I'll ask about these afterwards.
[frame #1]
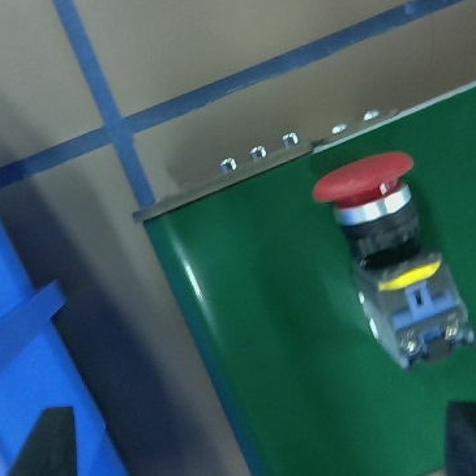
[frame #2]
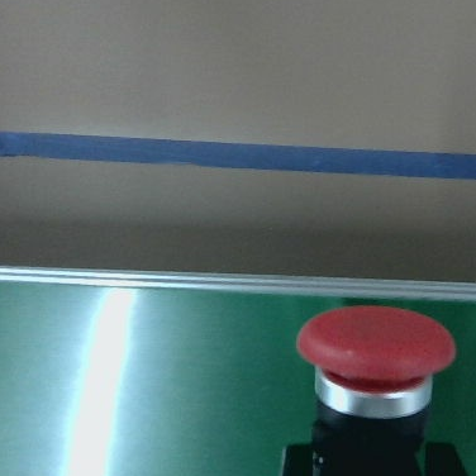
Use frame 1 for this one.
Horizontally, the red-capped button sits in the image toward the right.
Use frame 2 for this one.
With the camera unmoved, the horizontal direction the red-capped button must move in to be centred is left.
